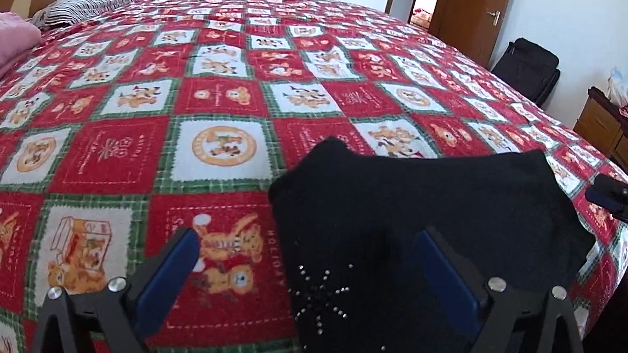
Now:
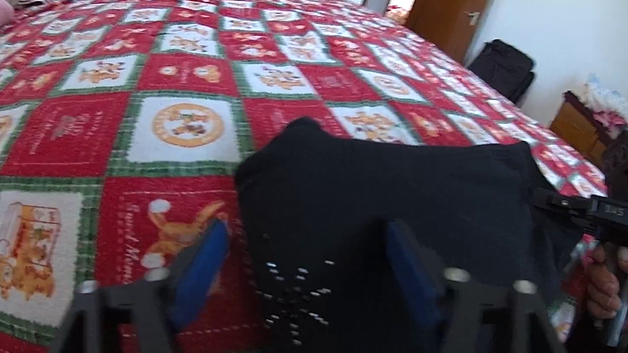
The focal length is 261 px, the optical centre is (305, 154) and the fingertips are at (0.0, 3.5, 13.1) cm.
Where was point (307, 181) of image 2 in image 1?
[331, 196]
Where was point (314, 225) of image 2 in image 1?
[336, 234]
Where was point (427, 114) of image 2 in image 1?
[447, 124]
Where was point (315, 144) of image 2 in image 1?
[338, 163]
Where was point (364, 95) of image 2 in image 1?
[386, 109]
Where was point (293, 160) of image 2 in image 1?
[318, 178]
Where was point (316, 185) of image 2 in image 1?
[339, 199]
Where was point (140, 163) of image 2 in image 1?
[183, 181]
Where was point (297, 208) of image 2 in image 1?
[322, 220]
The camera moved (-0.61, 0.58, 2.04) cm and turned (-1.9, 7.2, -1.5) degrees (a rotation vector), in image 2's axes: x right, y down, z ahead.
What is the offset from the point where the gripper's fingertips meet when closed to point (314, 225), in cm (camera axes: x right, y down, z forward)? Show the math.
Match in image 1: (336, 234)
Lens distortion: too large to triangulate
Depth ≈ 11.8 cm
Right of the camera = (x - centre x) × depth / focal length = (314 - 305) × 11.8 / 261 = 0.4 cm
Down from the camera = (y - centre y) × depth / focal length = (225 - 154) × 11.8 / 261 = 3.2 cm
Offset = (right, down, depth) - fingertips = (0.4, 3.2, 11.8) - (0.0, 3.5, 13.1) = (0.4, -0.3, -1.3) cm
Would the fingertips close on that exact spot? yes
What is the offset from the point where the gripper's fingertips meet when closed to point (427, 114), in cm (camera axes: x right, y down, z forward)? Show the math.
Match in image 1: (447, 124)
Lens distortion: too large to triangulate
Depth ≈ 30.2 cm
Right of the camera ≈ 15.4 cm
Down from the camera ≈ -5.0 cm
Offset = (right, down, depth) - fingertips = (15.4, -5.0, 30.2) - (0.0, 3.5, 13.1) = (15.4, -8.5, 17.1) cm
Would the fingertips close on that exact spot? no
